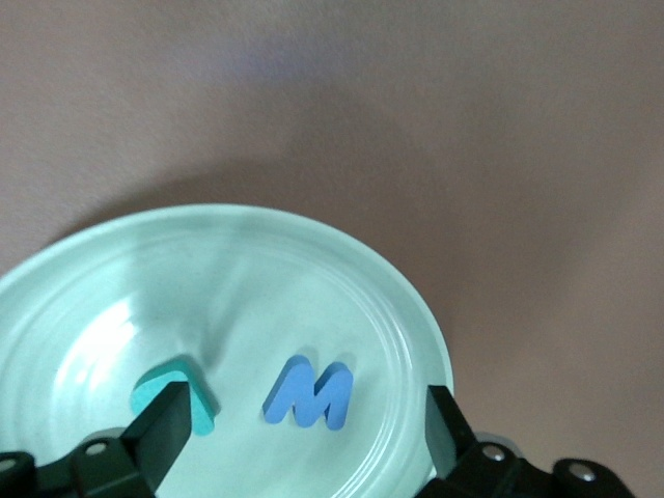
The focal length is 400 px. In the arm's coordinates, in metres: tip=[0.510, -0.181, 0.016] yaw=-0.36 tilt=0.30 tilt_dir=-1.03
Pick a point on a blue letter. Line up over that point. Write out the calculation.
Blue letter: at (326, 396)
Spot straight below the gripper: (304, 386)
Offset right in the picture ~ 0.010 m
Offset up in the picture ~ -0.007 m
Picture right, in the arm's axes = (cos(yaw), sin(yaw)) = (cos(-0.36), sin(-0.36)) = (0.936, -0.352)
Picture up, in the arm's axes = (-sin(yaw), cos(yaw)) = (0.352, 0.936)
Move = offset right * picture right + offset up * picture up = 0.010 * (0.936, -0.352) + (-0.007) * (0.352, 0.936) = (0.007, -0.010) m
Target = tip + move = (0.510, -0.181) + (0.007, -0.010) = (0.517, -0.191) m
Length of the move = sqrt(0.007**2 + (-0.010)**2) = 0.012 m
Lined up before the move (within 0.02 m)? 0.012 < 0.02, so yes
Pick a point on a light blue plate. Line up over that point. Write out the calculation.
Light blue plate: at (231, 289)
Spot straight below the gripper: (304, 386)
Offset right in the picture ~ -0.027 m
Offset up in the picture ~ 0.046 m
Picture right, in the arm's axes = (cos(yaw), sin(yaw)) = (cos(-0.36), sin(-0.36)) = (0.936, -0.352)
Picture up, in the arm's axes = (-sin(yaw), cos(yaw)) = (0.352, 0.936)
Move = offset right * picture right + offset up * picture up = -0.027 * (0.936, -0.352) + 0.046 * (0.352, 0.936) = (-0.009, 0.053) m
Target = tip + move = (0.510, -0.181) + (-0.009, 0.053) = (0.501, -0.128) m
Length of the move = sqrt((-0.009)**2 + 0.053**2) = 0.054 m
Lined up before the move (within 0.02 m)? 0.054 >= 0.02, so no
